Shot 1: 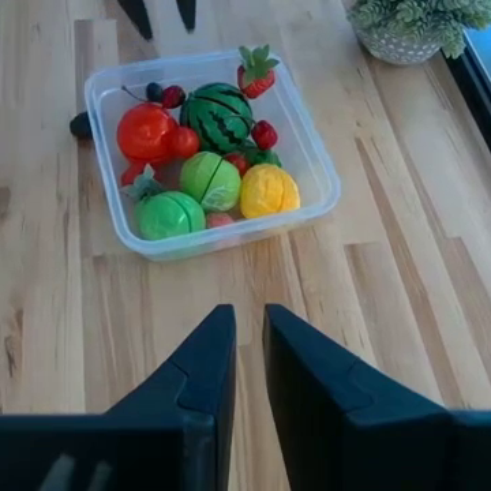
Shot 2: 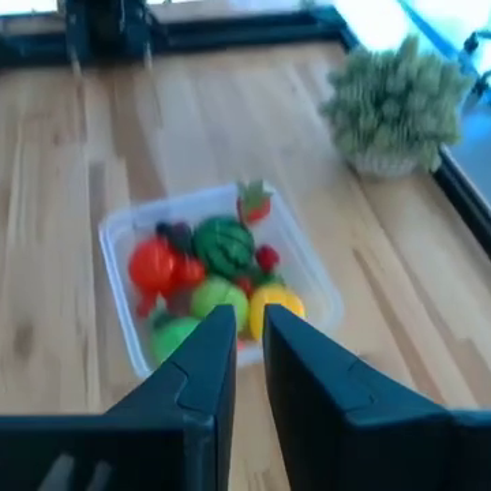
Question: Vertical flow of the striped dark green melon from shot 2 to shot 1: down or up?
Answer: Up.

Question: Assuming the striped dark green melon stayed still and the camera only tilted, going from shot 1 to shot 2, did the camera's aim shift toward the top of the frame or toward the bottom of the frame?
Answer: Toward the top of the frame.

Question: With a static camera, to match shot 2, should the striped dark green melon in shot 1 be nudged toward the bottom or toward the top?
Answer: Toward the bottom.

